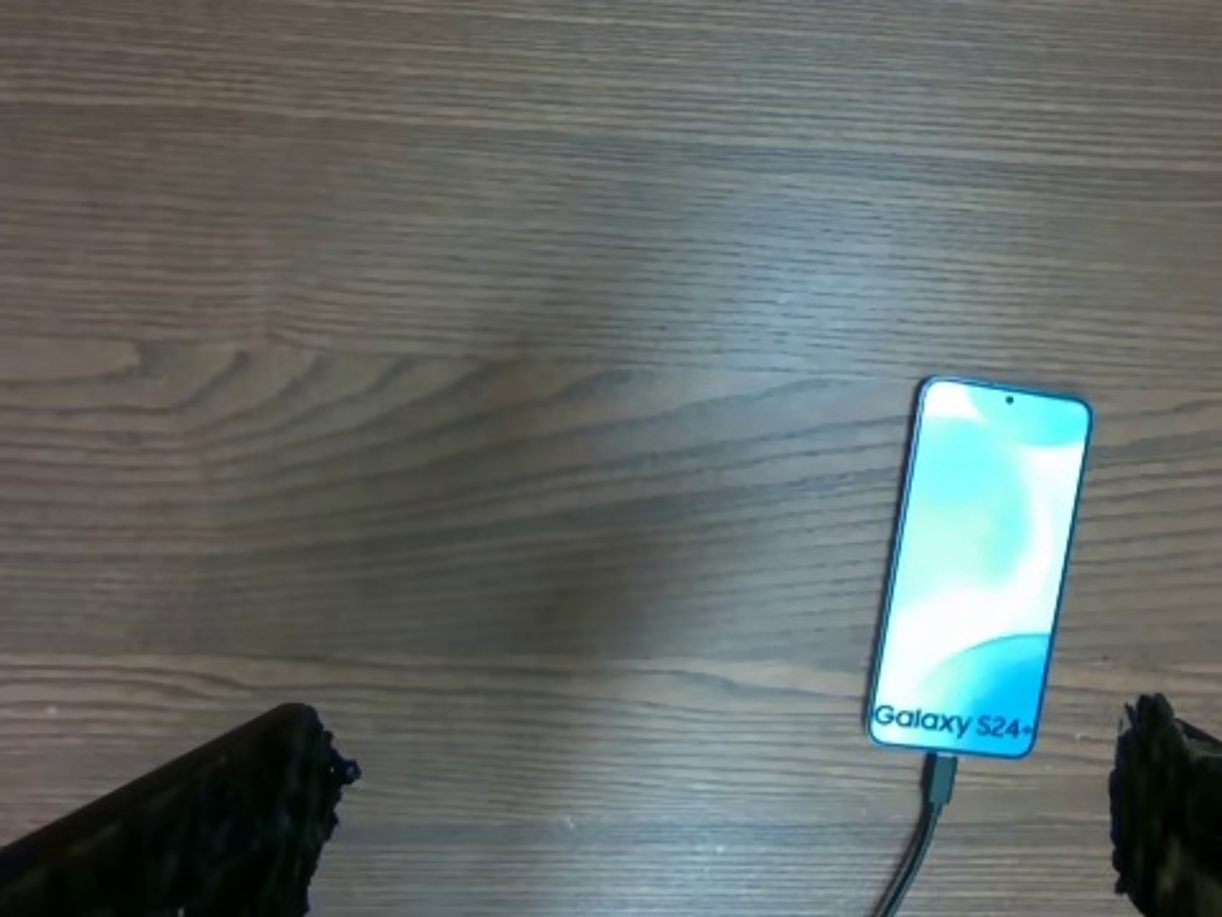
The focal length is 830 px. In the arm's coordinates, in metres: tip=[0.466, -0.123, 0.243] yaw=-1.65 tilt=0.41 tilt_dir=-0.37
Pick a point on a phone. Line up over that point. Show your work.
Phone: at (1001, 436)
Going straight down, the gripper lands at: (659, 501)
Gap right in the picture ≈ 0.140 m
Gap up in the picture ≈ 0.027 m
Picture right, in the arm's axes = (cos(yaw), sin(yaw)) = (cos(-1.65), sin(-1.65)) = (-0.079, -0.997)
Picture up, in the arm's axes = (-sin(yaw), cos(yaw)) = (0.997, -0.079)
Move = gap right * picture right + gap up * picture up = 0.140 * (-0.079, -0.997) + 0.027 * (0.997, -0.079) = (0.016, -0.142) m
Goal = tip + move = (0.466, -0.123) + (0.016, -0.142) = (0.482, -0.265) m
Distance to move = sqrt(0.016^2 + (-0.142)^2) = 0.143 m
Lined up before the move (within 0.02 m)? 0.143 >= 0.02, so no
